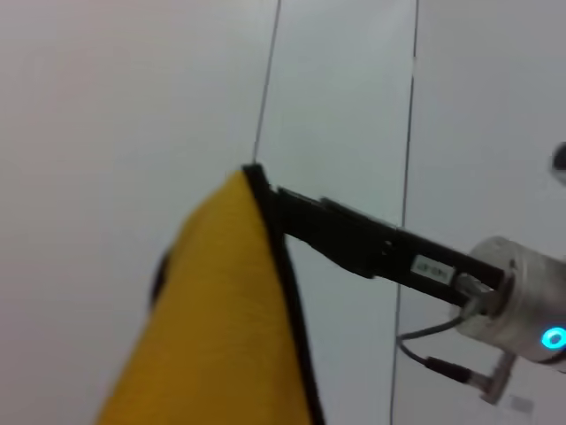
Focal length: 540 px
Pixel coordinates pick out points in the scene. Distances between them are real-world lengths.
line length the spot at pixel <237, 116> to the spot at pixel <462, 52> ... 500 mm
estimated depth of the spot at pixel <65, 351> ... 441 mm
more distant of the spot at pixel <237, 116> / the spot at pixel <383, 73> ... the spot at pixel <383, 73>
nearer of the spot at pixel <389, 63> and the spot at pixel <128, 222> ... the spot at pixel <128, 222>
depth at the spot at pixel <462, 52> ... 912 mm
depth of the spot at pixel <97, 101> ... 481 mm
